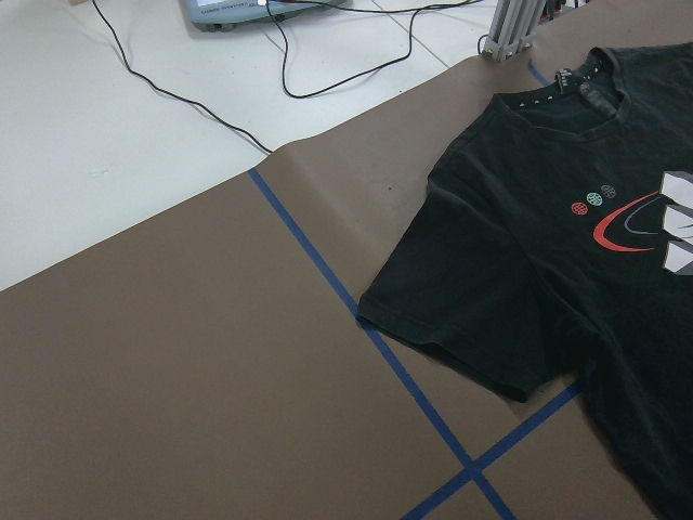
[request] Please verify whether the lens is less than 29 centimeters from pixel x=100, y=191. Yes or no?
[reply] no
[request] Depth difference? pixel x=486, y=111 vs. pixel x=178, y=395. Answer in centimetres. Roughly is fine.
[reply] 17 centimeters
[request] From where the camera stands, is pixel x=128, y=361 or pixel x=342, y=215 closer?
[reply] pixel x=128, y=361
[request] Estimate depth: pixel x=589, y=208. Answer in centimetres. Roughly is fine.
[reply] 57 centimeters
